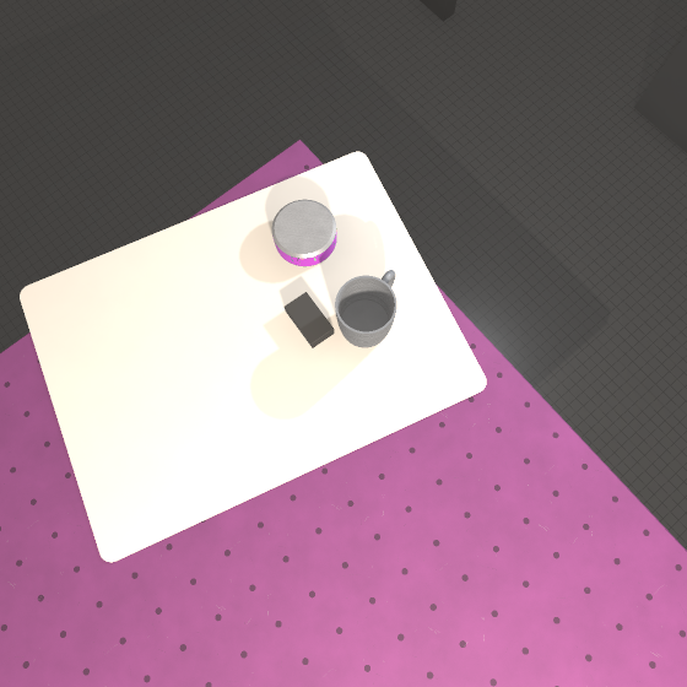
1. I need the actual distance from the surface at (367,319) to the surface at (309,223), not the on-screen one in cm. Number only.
14.6
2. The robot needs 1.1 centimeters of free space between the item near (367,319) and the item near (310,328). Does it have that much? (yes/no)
no
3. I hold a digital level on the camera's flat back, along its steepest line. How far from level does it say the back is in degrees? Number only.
16
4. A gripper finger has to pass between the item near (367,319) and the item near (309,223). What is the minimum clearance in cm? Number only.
6.8
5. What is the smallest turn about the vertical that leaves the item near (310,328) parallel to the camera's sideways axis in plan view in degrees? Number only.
54
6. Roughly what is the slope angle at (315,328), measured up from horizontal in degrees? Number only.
0
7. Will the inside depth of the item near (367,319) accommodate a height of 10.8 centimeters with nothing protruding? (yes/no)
no
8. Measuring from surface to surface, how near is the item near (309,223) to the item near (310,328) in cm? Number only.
4.2
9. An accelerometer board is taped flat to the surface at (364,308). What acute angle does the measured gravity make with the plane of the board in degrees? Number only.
90
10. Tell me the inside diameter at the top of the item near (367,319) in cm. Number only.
6.7
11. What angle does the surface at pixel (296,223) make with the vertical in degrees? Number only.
90
